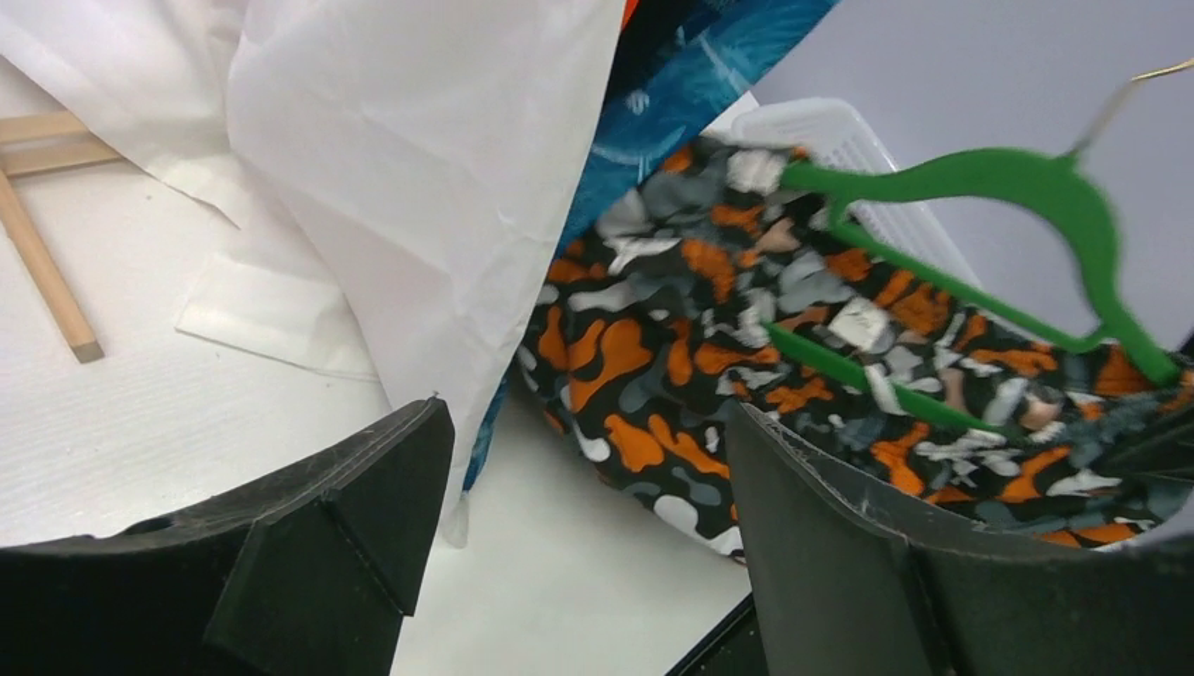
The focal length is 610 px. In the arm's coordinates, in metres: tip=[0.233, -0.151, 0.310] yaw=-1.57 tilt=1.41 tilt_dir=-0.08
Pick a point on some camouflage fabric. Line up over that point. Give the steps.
Camouflage fabric: pixel (707, 259)
Spot straight below the gripper: (372, 572)
Offset right in the picture ~ 0.098 m
Offset up in the picture ~ 0.128 m
Picture right, in the arm's axes = (cos(yaw), sin(yaw)) = (cos(-1.57), sin(-1.57)) = (0.001, -1.000)
Picture up, in the arm's axes = (-sin(yaw), cos(yaw)) = (1.000, 0.001)
Move = offset right * picture right + offset up * picture up = 0.098 * (0.001, -1.000) + 0.128 * (1.000, 0.001) = (0.128, -0.098) m
Goal = tip + move = (0.233, -0.151) + (0.128, -0.098) = (0.361, -0.249) m
Length of the move = sqrt(0.128**2 + (-0.098)**2) = 0.161 m
Lined up to begin with (within 0.02 m)? 0.161 >= 0.02, so no
